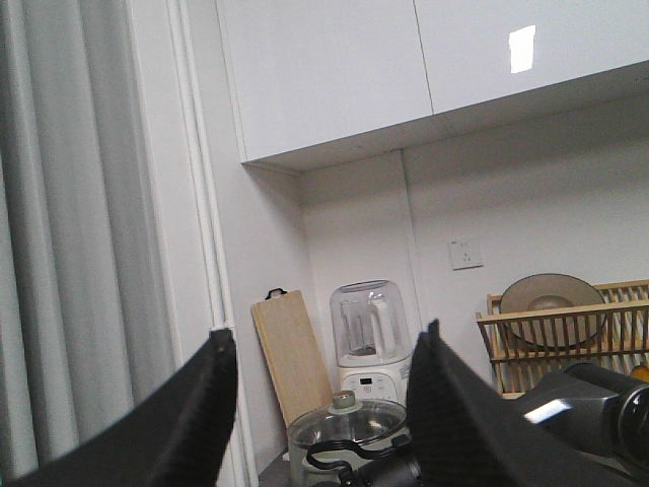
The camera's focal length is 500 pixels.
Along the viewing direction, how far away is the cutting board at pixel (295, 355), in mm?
About 1246 mm.

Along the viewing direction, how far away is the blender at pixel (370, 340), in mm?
About 1280 mm.

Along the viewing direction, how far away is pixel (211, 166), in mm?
About 1108 mm.

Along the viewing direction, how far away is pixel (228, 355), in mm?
About 100 mm.

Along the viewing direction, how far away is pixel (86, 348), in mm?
About 768 mm.

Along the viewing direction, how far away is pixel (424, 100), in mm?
About 1117 mm.

